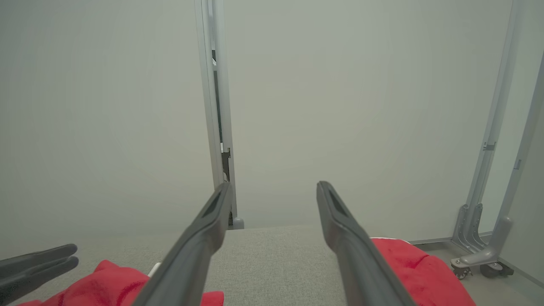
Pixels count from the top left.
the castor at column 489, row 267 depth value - 27.5 inches
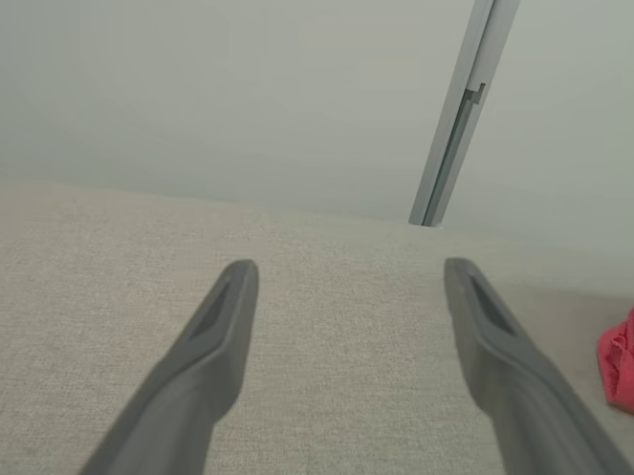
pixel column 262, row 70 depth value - 26.5 inches
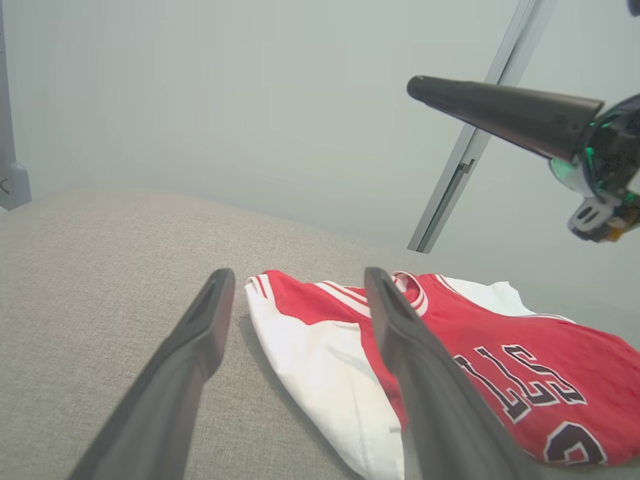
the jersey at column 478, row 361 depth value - 10.4 inches
